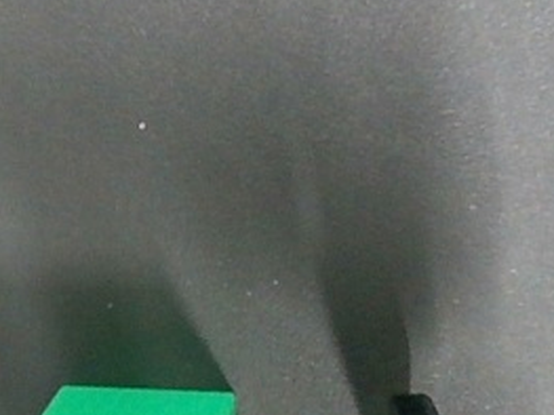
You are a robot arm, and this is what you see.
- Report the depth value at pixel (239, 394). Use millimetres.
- 160 millimetres
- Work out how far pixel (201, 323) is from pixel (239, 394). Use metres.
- 0.016 metres
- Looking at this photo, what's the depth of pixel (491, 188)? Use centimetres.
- 14.8 centimetres
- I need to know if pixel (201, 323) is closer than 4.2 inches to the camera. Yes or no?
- no
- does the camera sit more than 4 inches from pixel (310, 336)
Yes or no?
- yes
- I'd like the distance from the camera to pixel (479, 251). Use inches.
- 5.9 inches
